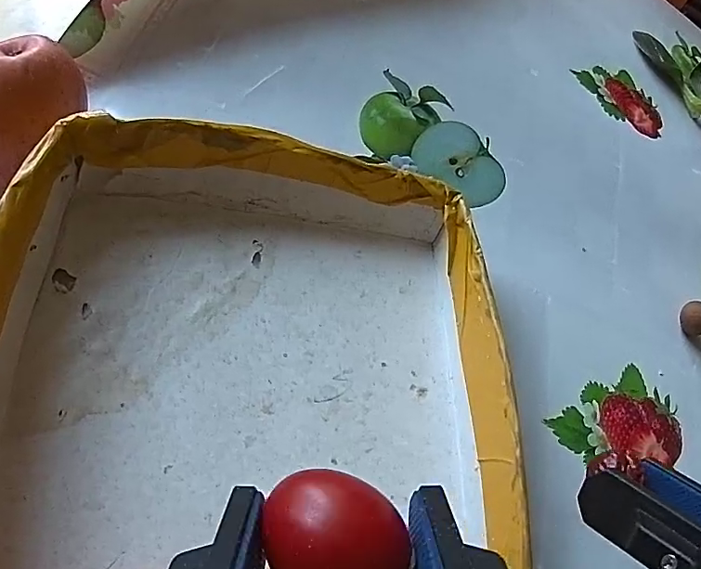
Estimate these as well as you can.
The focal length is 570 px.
Looking through the camera, the spot at (408,380) is about 24.0 centimeters away.
The camera depth at the spot at (681,329) is 32.0 centimeters.
From the spot at (597,361) to the spot at (627,140) it is 18.6 centimeters.
By my estimate, the spot at (627,140) is 37.5 centimeters from the camera.
Relative to the camera, the spot at (460,367) sits at a depth of 24.0 centimeters.
The spot at (267,558) and the spot at (597,361) differ in depth, and the closer of them is the spot at (267,558).
